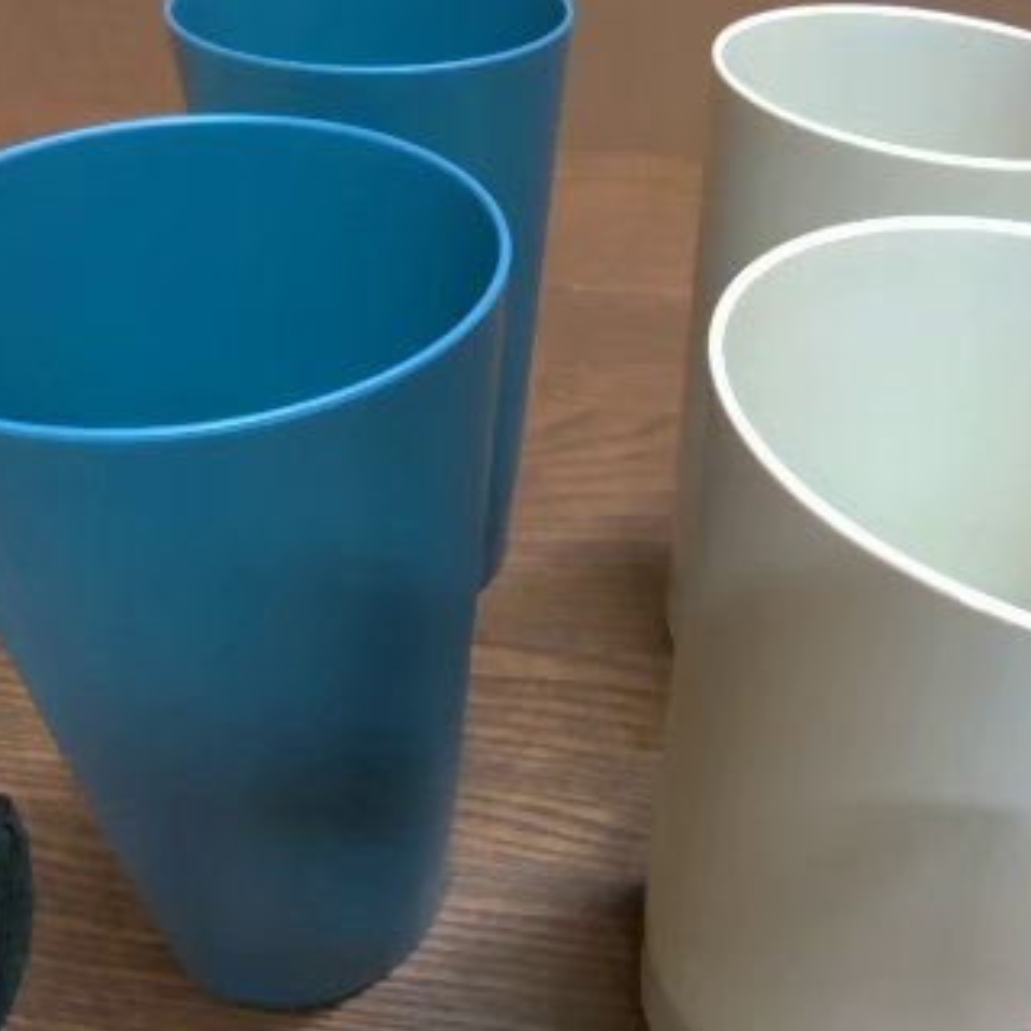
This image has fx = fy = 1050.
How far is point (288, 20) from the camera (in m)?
0.261
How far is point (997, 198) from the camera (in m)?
0.181
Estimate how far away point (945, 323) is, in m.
0.166
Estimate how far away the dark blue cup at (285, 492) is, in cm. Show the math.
Actual span: about 13.4 cm
Endpoints: (84, 130), (453, 795)
Span in the image = sqrt((453 - 84)^2 + (795 - 130)^2) = 761 px
Distance = focal length * actual span / span in the image = 1050 * 13.4 / 761 = 18.5 cm
